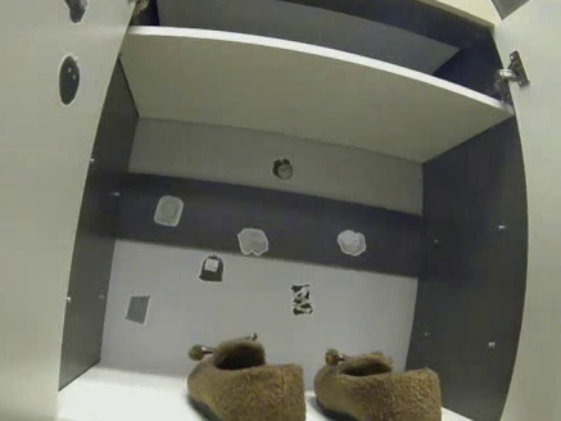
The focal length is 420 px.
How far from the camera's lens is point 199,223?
24.52 inches

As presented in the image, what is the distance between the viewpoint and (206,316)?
59.9cm

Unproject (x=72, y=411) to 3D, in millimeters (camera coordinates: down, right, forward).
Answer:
(209, -190, 302)

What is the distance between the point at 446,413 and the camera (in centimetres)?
45.6

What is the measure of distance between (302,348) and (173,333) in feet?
0.68

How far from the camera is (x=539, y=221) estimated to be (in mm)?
408

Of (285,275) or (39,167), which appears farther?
(285,275)

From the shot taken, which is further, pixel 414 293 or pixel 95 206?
pixel 414 293

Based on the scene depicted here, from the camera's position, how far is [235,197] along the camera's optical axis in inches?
25.27

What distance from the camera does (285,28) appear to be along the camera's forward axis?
0.63 m

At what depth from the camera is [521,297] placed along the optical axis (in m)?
0.42

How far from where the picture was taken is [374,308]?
25.90 inches

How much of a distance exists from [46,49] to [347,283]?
56.8cm

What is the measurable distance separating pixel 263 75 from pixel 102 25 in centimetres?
24.0

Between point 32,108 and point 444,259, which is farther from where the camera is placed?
point 444,259

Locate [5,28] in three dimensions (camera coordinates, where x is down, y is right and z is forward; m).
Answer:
(-0.114, -0.127, 0.155)

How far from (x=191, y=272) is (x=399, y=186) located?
1.290 feet

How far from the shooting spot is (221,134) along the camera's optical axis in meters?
0.66

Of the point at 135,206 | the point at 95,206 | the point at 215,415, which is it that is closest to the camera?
the point at 215,415

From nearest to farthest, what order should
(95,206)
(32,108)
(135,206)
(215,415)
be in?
(32,108), (215,415), (95,206), (135,206)

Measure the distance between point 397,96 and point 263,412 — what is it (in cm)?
45.8

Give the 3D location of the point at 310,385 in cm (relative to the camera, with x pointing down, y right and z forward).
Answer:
(31.7, 5.8, 61.0)

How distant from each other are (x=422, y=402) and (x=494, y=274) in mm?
267
